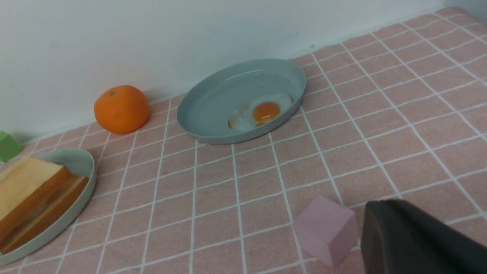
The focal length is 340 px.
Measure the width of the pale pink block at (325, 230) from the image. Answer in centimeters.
5.0 centimeters
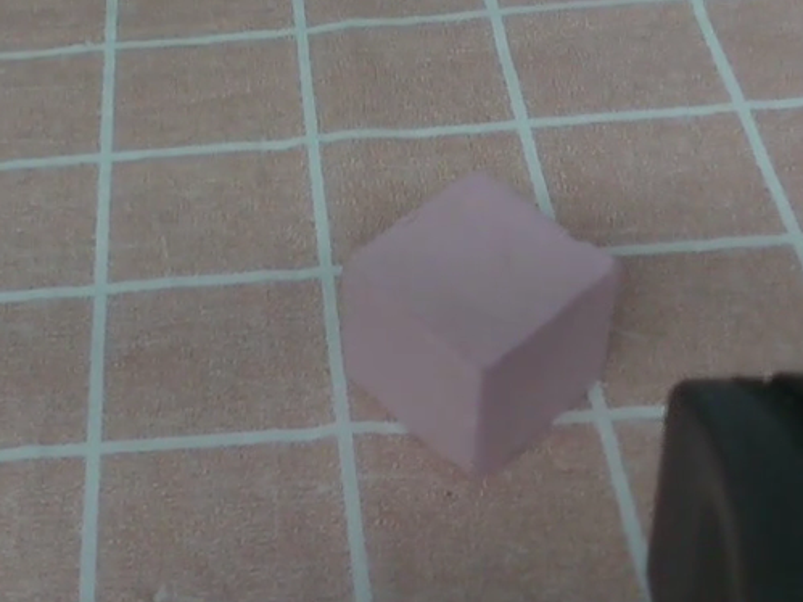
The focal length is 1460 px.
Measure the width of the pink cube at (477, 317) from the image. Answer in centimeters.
4.8 centimeters
